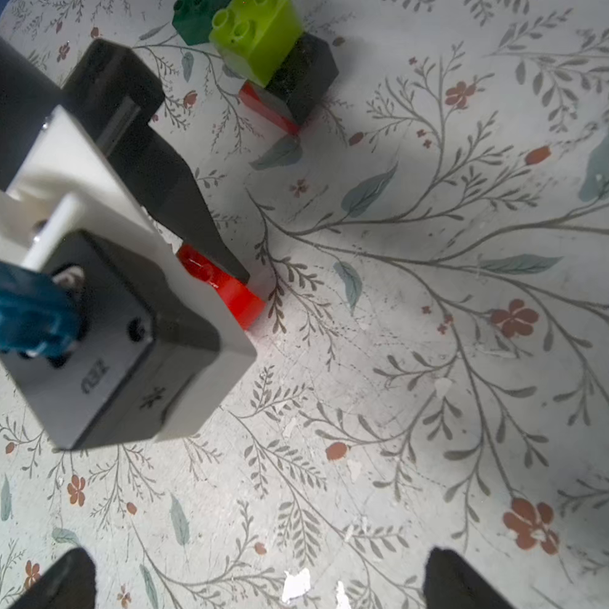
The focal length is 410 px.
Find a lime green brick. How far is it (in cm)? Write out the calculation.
Location: (255, 33)
Edges: (225, 8), (288, 52)
Size in pixels = sqrt((288 - 225)^2 + (52 - 8)^2) = 77 px
Physical size: about 3.6 cm
Distance from the camera = focal length * physical size / size in pixels = 410 * 3.6 / 77 = 19.2 cm
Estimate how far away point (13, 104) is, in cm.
13.0
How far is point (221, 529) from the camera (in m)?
0.219
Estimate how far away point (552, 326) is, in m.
0.169
